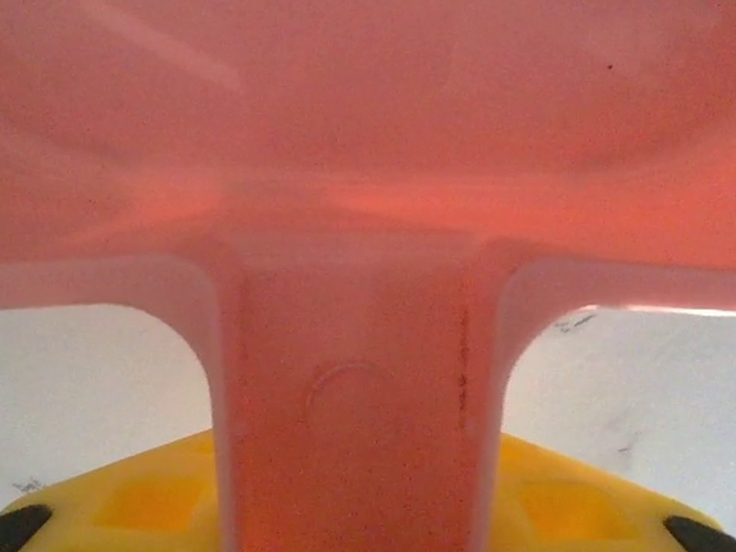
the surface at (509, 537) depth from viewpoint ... 6.2 centimeters
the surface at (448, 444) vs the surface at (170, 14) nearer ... the surface at (448, 444)
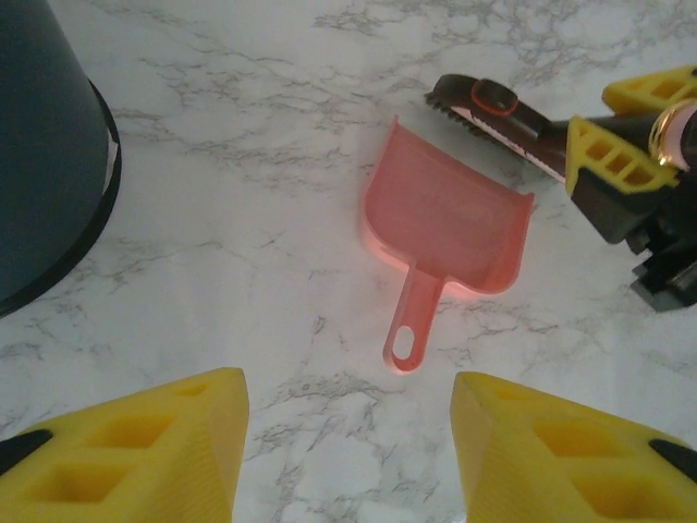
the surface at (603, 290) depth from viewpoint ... 38.1 centimeters
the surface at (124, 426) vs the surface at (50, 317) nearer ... the surface at (124, 426)
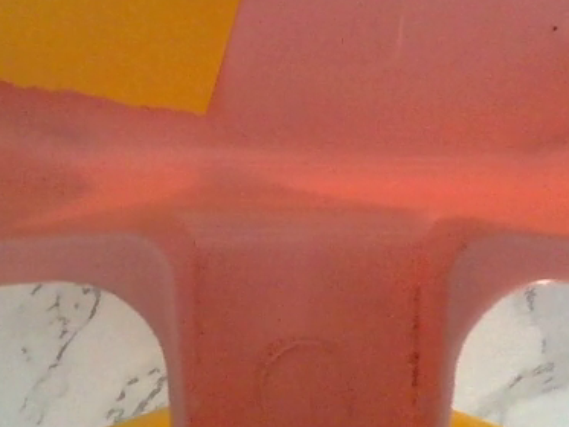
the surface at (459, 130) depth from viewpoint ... 9.0 centimeters
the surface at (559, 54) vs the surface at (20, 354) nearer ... the surface at (559, 54)
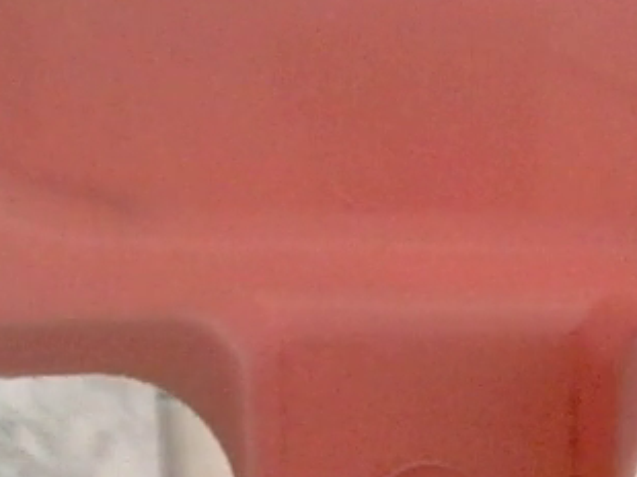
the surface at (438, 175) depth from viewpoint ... 8.3 centimeters
